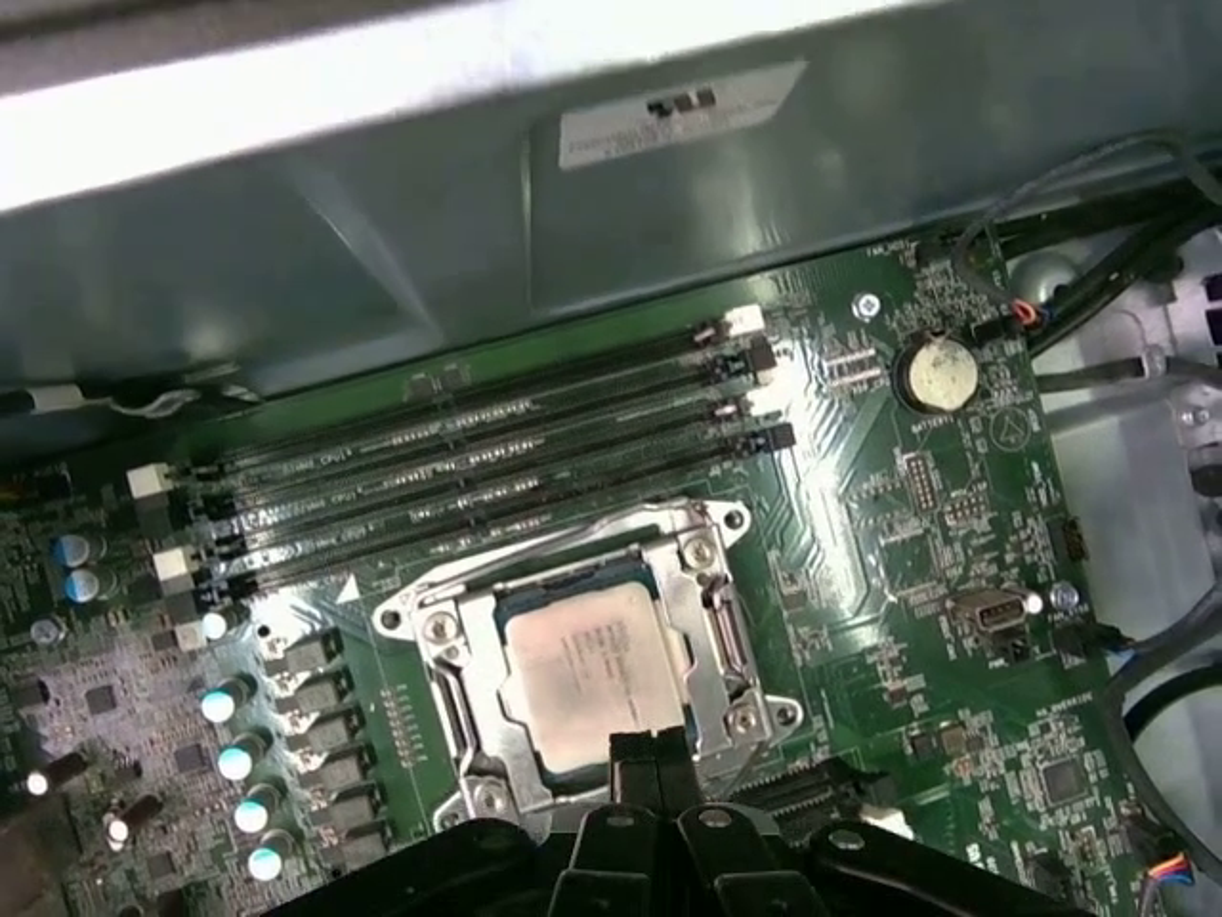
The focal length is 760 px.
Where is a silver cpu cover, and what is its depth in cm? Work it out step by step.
Location: (562, 640)
Edges: (440, 712), (745, 632)
Apparent size = √((745 - 440)² + (712 - 632)²) = 315 px
Physical size ≈ 8.2 cm
Distance from the camera = focal length · physical size / apparent size = 760 · 8.2 / 315 = 19.8 cm
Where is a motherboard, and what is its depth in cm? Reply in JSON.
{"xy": [329, 625], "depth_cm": 19.5}
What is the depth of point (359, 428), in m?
0.195
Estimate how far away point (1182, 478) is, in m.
0.235
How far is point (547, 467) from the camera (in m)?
0.199
